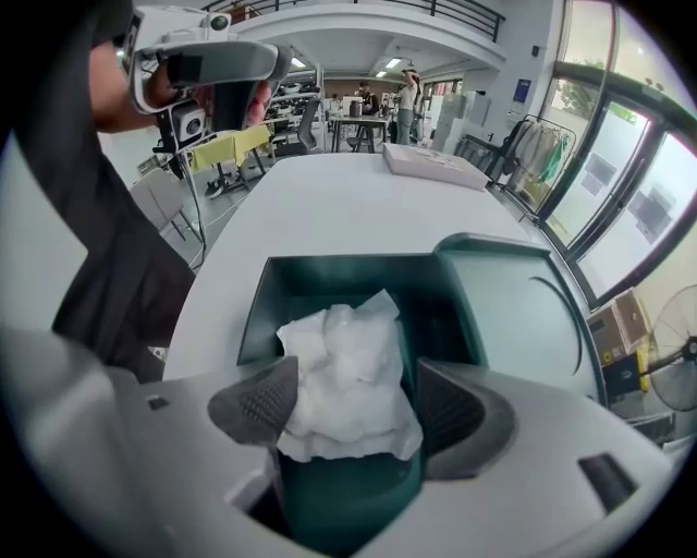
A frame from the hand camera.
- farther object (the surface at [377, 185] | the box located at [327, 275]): the surface at [377, 185]
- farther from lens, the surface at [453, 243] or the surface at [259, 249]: the surface at [259, 249]
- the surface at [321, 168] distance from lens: 35.2 cm
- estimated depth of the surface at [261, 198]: 27.0 cm
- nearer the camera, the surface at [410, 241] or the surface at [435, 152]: the surface at [410, 241]
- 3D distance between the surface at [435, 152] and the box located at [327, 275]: 53.7 cm
